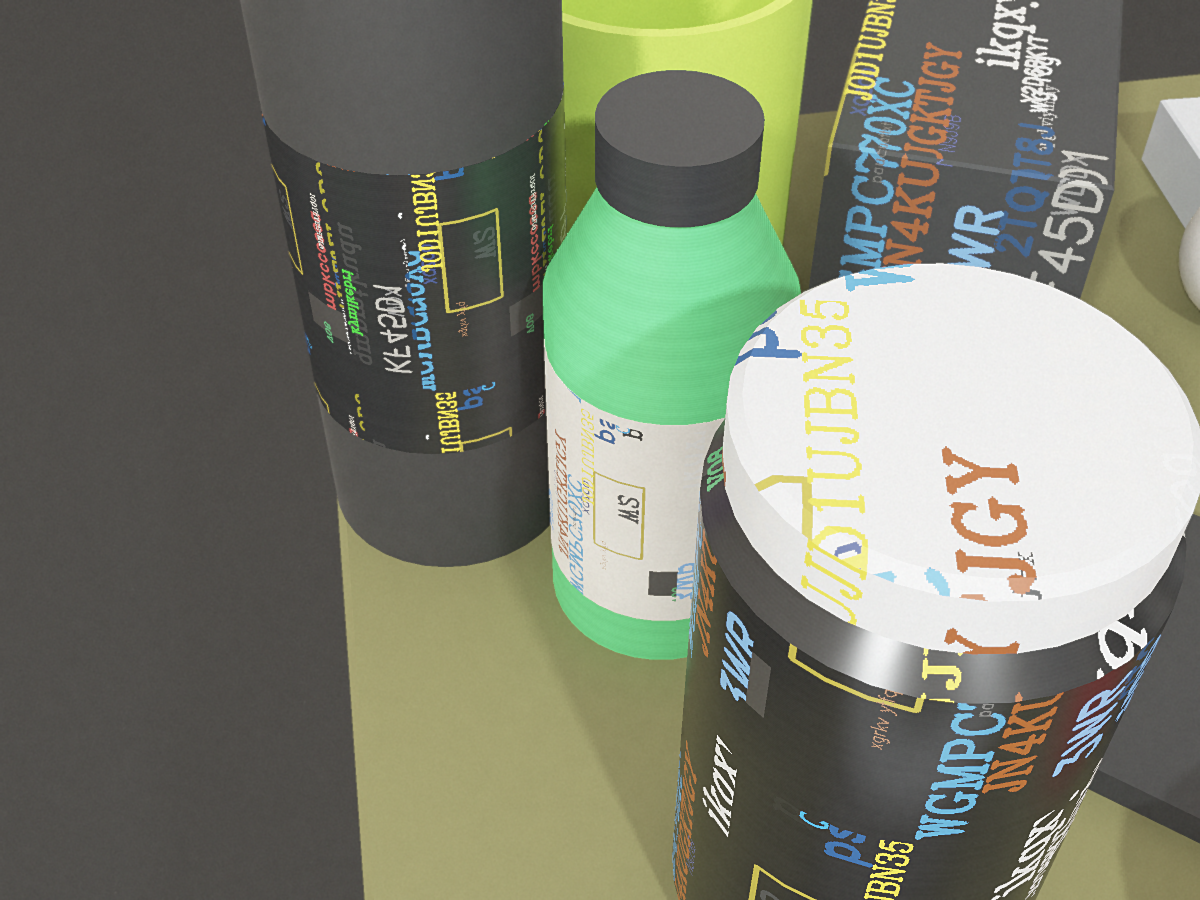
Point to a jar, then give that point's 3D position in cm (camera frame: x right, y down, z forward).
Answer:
(922, 587), at (3.9, 1.7, 17.8)

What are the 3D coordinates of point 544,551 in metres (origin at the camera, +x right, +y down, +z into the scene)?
(-0.014, 0.025, 0.355)

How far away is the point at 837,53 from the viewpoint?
219.0 cm

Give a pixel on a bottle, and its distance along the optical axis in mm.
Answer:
(651, 347), 266 mm

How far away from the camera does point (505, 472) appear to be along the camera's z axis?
13.13 inches

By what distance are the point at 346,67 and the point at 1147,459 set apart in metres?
0.148

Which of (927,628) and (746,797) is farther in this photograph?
(746,797)

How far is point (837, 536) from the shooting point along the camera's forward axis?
0.182m

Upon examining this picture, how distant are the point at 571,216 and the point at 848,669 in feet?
0.625

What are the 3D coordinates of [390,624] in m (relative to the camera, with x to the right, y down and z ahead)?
(-0.049, 0.041, 0.340)

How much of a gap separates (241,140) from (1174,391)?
1.970 metres

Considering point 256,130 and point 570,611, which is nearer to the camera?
point 570,611

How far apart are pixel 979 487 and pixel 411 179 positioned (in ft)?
0.424

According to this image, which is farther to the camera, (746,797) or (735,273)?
(735,273)

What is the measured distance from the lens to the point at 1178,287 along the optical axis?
424mm

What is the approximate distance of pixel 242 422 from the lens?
165.4cm

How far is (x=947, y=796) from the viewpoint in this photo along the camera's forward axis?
0.673 ft

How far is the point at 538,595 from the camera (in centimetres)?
34.6

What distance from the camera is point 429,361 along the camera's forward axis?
0.992 ft
